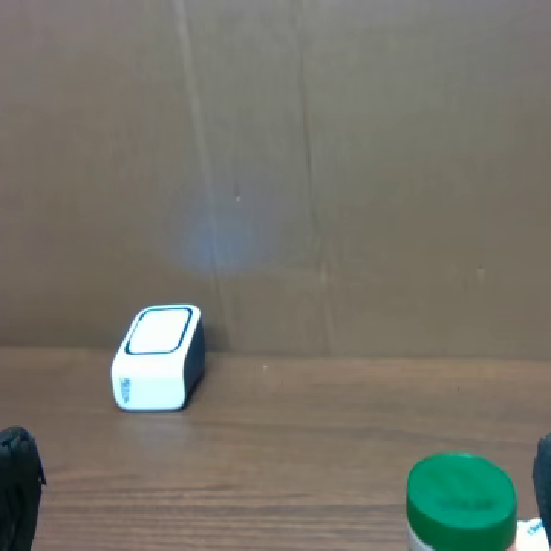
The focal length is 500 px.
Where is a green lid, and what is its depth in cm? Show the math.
Pixel: (461, 498)
Edges: (406, 502), (515, 502)
Apparent size = 515 - 406 = 109 px
Actual size: about 6.2 cm
Depth = focal length * actual size / apparent size = 500 * 6.2 / 109 = 28.4 cm
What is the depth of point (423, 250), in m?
0.586
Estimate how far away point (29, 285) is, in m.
0.800
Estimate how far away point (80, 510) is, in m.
0.438
